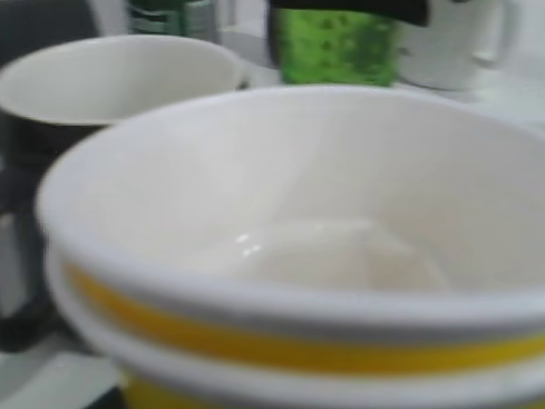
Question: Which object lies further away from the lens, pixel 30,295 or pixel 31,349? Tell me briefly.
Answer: That would be pixel 31,349.

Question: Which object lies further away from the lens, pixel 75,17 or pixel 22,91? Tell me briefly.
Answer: That would be pixel 75,17.

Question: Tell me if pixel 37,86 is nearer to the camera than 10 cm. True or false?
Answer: False.

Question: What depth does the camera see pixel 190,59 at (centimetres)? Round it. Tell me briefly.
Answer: The camera is 20 cm from pixel 190,59.

